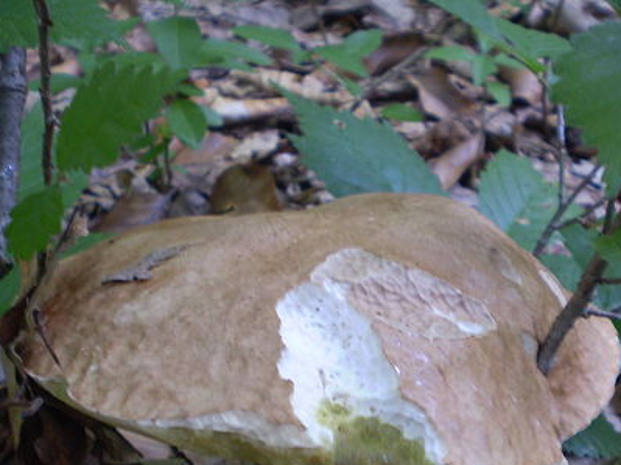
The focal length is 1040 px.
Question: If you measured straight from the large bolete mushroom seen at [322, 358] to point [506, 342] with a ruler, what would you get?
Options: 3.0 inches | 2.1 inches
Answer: 2.1 inches

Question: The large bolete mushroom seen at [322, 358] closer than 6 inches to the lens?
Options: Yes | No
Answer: No

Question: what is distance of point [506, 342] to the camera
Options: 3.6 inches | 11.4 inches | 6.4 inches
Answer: 11.4 inches

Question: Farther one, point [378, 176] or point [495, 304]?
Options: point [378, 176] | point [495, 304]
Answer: point [378, 176]

